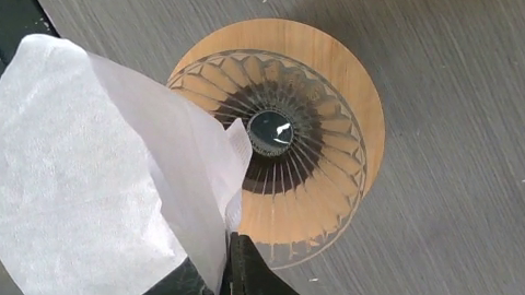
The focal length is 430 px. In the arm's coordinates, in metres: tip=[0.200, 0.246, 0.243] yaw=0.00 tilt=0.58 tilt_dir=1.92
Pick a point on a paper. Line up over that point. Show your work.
Paper: pixel (112, 177)
Where the gripper would land: (265, 167)
Error right in the picture ≈ -0.031 m
Error up in the picture ≈ 0.026 m, after correcting for the viewing angle (in raw pixels, the point is below the landing spot)
Picture right, in the arm's axes = (cos(yaw), sin(yaw)) = (cos(0.00), sin(0.00)) = (1.000, 0.000)
Picture up, in the arm's axes = (-sin(yaw), cos(yaw)) = (0.000, 1.000)
Move = error right × picture right + error up × picture up = -0.031 × (1.000, 0.000) + 0.026 × (0.000, 1.000) = (-0.031, 0.026) m
Goal = tip + move = (0.200, 0.246) + (-0.031, 0.026) = (0.169, 0.272) m
Length of the move = √((-0.031)² + 0.026²) = 0.040 m
Lined up to begin with (within 0.02 m)? 0.040 ≥ 0.02, so no
